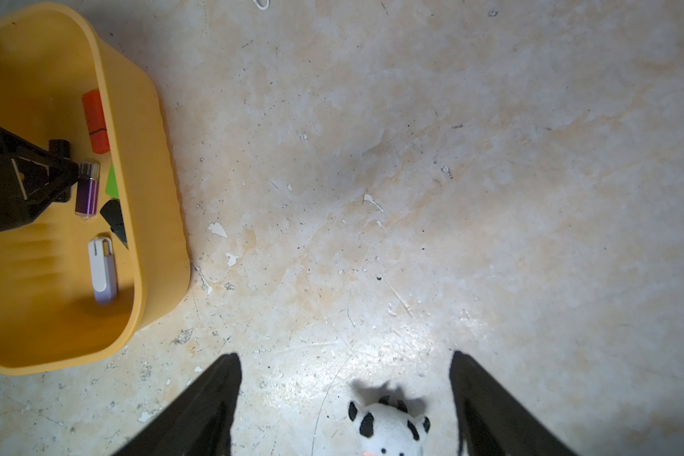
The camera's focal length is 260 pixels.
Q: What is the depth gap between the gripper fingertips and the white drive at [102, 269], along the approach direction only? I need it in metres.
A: approximately 0.135 m
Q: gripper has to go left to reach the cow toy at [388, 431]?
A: no
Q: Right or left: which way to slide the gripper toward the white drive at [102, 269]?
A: left
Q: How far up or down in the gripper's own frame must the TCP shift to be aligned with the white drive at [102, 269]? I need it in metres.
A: down by 0.055 m
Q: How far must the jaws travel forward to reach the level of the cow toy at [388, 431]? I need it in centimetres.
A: approximately 4.6 cm
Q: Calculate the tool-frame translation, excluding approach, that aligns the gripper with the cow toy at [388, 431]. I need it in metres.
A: right by 0.041 m / down by 0.129 m
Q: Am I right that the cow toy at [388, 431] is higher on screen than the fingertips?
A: no
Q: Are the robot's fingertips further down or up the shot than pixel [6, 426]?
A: up
